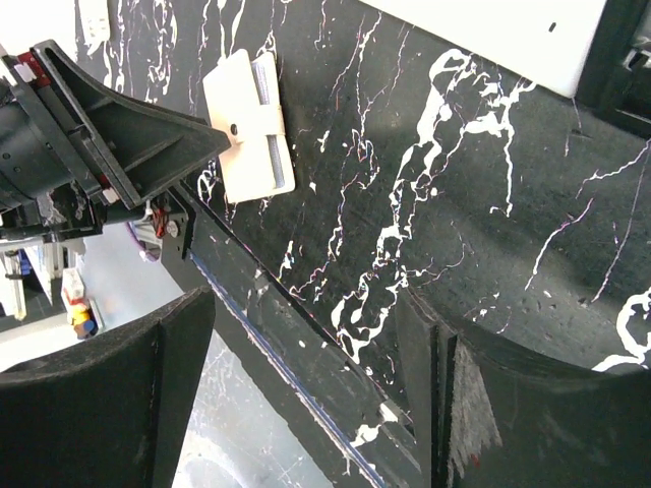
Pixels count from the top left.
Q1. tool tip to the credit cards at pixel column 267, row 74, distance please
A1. Something like 20.6 centimetres.

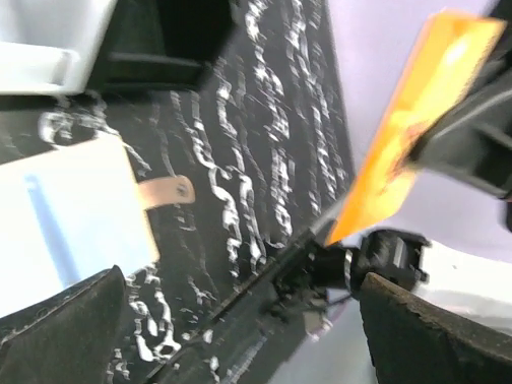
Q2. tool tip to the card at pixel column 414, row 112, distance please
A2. Something like 8.5 centimetres.

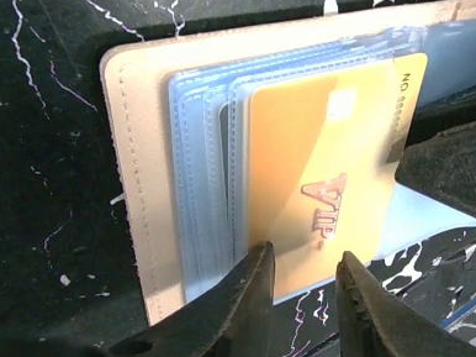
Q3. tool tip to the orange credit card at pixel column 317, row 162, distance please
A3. Something like 3.1 centimetres.

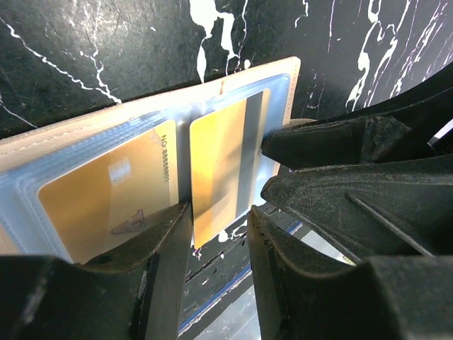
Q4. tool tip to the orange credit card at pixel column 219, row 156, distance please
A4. Something like 2.9 centimetres.

